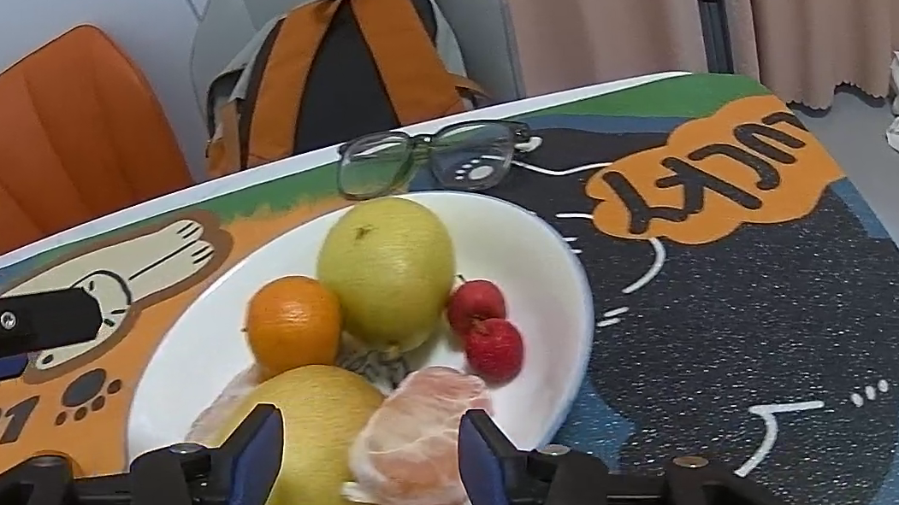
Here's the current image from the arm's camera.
The real-world width of the big green-yellow pomelo is close to 59 mm.
Seen from the camera, the white plate lies at a depth of 249 mm.
The mandarin sits 238 mm from the camera.
From the lens, the big green-yellow pomelo is about 258 mm away.
